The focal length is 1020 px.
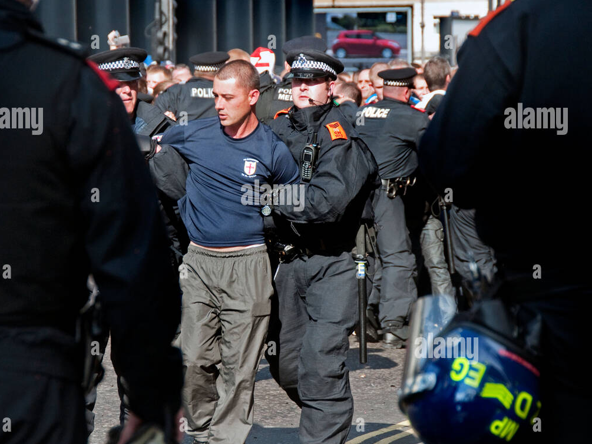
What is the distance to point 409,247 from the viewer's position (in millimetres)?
9362

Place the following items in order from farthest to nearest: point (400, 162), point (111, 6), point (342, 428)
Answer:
point (111, 6), point (400, 162), point (342, 428)

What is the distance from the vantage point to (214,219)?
18.1ft

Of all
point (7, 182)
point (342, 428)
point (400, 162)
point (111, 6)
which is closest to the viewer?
point (7, 182)

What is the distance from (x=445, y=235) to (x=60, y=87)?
756cm

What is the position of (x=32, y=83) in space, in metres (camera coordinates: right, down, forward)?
(-0.59, -0.31, 2.27)

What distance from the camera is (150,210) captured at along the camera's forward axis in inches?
93.6

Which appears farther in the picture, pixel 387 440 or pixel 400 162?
pixel 400 162

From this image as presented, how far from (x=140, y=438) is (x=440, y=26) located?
2183 cm

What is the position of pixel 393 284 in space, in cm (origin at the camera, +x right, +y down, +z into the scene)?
(88, 57, 924)

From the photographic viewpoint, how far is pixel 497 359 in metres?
2.42

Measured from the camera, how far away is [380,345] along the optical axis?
9.08m

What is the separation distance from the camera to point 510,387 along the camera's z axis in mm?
2406

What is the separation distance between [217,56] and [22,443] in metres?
8.74

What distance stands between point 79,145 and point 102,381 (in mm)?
5383

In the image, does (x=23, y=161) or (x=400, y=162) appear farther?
(x=400, y=162)

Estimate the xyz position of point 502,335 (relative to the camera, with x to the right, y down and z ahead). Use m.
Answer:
(0.49, 0.27, 2.46)

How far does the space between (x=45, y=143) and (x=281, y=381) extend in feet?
11.8

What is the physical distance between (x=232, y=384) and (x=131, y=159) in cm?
324

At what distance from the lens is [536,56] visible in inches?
101

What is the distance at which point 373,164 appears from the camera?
5699 mm

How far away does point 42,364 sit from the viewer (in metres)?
2.29

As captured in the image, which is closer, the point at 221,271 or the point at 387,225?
the point at 221,271
